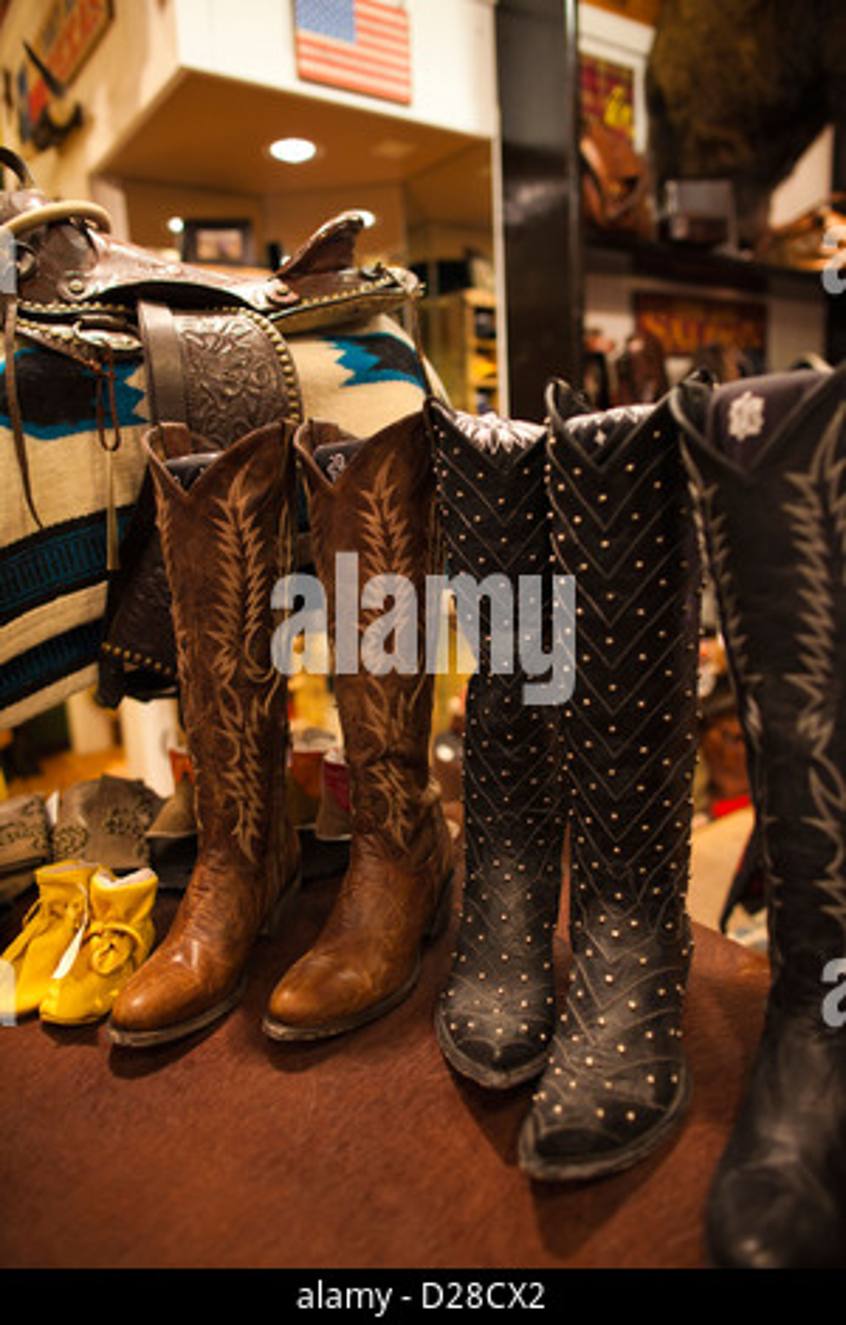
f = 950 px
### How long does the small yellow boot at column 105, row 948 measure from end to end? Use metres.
Best guess, 0.118 metres.

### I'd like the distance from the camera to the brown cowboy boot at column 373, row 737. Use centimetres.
I'd say 63.2 centimetres.

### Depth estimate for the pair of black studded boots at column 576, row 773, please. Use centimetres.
It's roughly 56.2 centimetres from the lens.

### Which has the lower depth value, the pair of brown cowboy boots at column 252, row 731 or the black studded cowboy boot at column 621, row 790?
The black studded cowboy boot, by the look of it.

